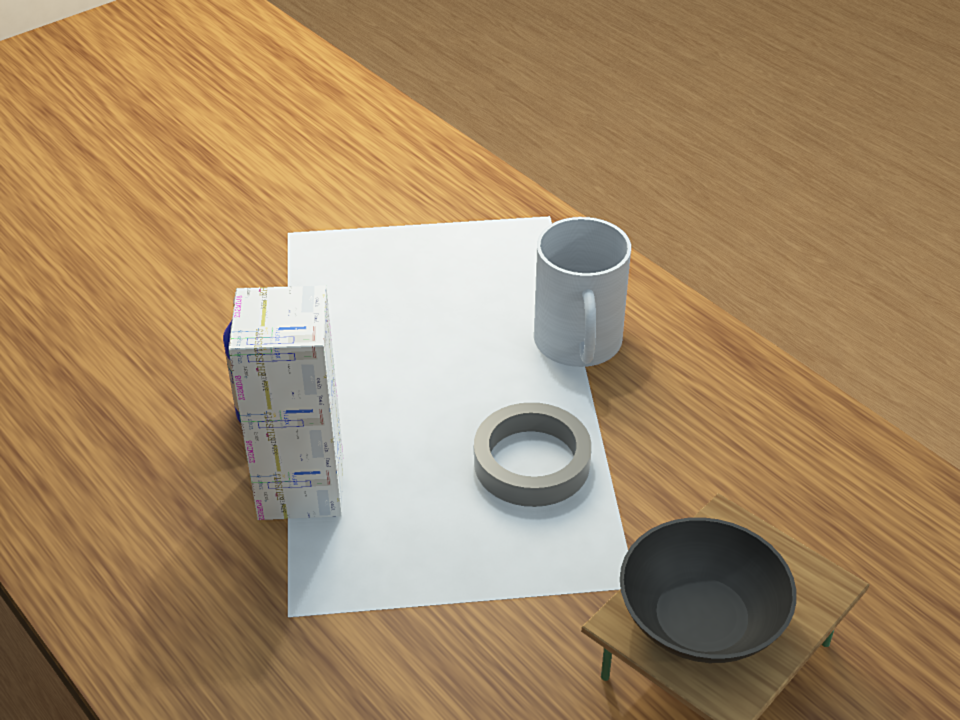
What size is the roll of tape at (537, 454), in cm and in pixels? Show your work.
True size ≈ 10.0 cm
Edge pixels: (474, 454), (590, 454)
Size in the image = 590 - 474 = 116 px
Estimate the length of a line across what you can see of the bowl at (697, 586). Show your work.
True size ≈ 12.4 cm
Edge pixels: (621, 565), (792, 614)
Size in the image = √((792 - 621)² + (614 - 565)²) = 178 px
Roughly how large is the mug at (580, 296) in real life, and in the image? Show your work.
True size ≈ 13.9 cm
Edge pixels: (576, 366), (585, 217)
Size in the image = √((585 - 576)² + (366 - 217)²) = 149 px
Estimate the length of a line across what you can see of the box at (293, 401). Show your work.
True size ≈ 7.7 cm
Edge pixels: (239, 407), (337, 397)
Size in the image = √((337 - 239)² + (407 - 397)²) = 99 px
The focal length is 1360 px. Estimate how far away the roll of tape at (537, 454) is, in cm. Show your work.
Depth = focal length × true size / size in the image = 1360 × 10.0 / 116 = 117.2 cm
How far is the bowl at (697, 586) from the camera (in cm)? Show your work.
Depth = focal length × true size / size in the image = 1360 × 12.4 / 178 = 94.7 cm
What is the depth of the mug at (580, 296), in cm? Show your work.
Depth = focal length × true size / size in the image = 1360 × 13.9 / 149 = 126.9 cm
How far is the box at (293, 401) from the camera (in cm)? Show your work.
Depth = focal length × true size / size in the image = 1360 × 7.7 / 99 = 105.8 cm
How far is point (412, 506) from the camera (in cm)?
115.9
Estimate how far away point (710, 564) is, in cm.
101.3
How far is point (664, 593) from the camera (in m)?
1.001
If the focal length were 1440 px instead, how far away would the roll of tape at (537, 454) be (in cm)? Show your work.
Depth = focal length × true size / size in the image = 1440 × 10.0 / 116 = 124.1 cm
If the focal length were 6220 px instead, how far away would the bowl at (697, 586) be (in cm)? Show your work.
Depth = focal length × true size / size in the image = 6220 × 12.4 / 178 = 433.3 cm
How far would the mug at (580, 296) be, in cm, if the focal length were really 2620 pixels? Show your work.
Depth = focal length × true size / size in the image = 2620 × 13.9 / 149 = 244.4 cm
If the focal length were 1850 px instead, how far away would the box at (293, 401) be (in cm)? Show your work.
Depth = focal length × true size / size in the image = 1850 × 7.7 / 99 = 143.9 cm
